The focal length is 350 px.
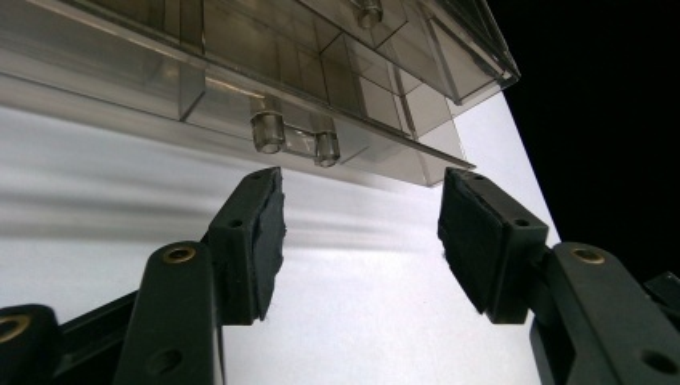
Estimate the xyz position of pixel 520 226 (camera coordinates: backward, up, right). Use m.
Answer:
(-0.074, -0.007, 0.038)

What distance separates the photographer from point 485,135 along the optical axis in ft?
1.491

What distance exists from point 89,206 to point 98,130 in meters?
0.029

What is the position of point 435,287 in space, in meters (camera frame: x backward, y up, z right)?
(-0.244, -0.067, 0.067)

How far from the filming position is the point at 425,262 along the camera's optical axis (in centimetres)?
24.7

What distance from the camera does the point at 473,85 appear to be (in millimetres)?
182

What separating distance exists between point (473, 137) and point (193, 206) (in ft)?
1.187

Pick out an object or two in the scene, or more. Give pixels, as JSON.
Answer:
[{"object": "small clear knob", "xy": [267, 132]}]

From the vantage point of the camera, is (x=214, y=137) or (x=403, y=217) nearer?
(x=214, y=137)

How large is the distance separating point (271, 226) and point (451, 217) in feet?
0.165

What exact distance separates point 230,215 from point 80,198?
0.231 feet

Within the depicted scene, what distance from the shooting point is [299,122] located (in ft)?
0.399

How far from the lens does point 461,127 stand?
40.1cm

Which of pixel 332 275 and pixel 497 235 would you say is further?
pixel 332 275

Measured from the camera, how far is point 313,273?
0.565 feet

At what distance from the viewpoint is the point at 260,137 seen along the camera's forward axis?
0.111 metres

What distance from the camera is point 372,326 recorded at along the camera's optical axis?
18.8 centimetres

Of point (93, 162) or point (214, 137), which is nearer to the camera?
point (93, 162)
